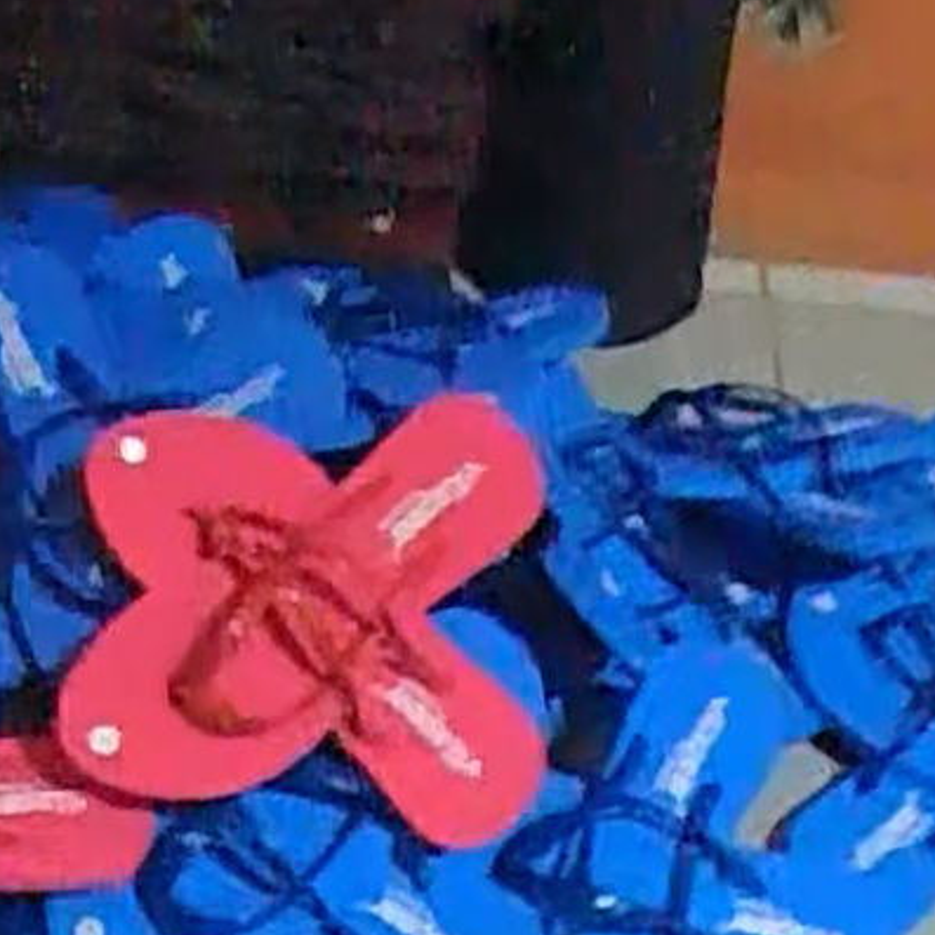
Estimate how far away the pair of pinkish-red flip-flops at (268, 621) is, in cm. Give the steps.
Edge pixels: (50, 730), (540, 730)
Actual size ≈ 22.5 cm
Size in pixels = 540 − 50 = 490 px
Focal length ≈ 1800 px
Distance from the camera = focal length × actual size / size in pixels = 1800 × 22.5 / 490 = 82.7 cm
